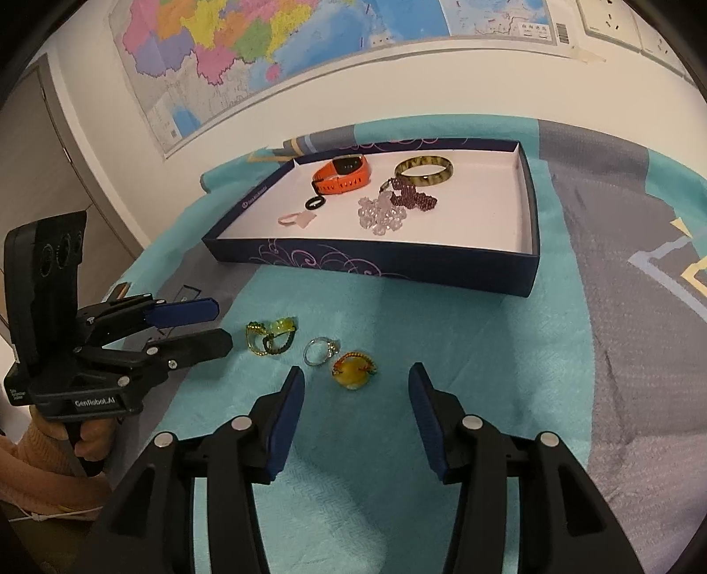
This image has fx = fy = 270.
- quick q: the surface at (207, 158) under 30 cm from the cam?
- no
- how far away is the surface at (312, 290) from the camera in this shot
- about 19.1 cm
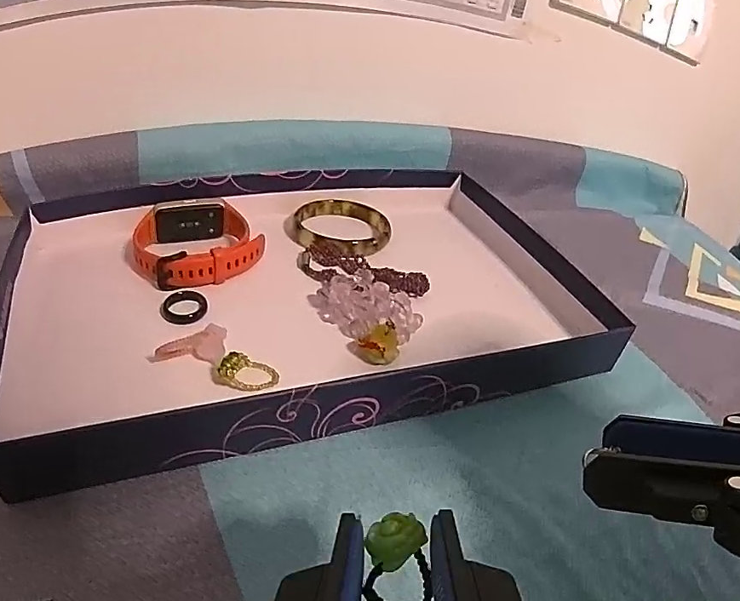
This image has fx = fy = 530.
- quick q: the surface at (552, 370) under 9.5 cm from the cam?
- no
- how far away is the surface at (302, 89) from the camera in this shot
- about 38.2 cm
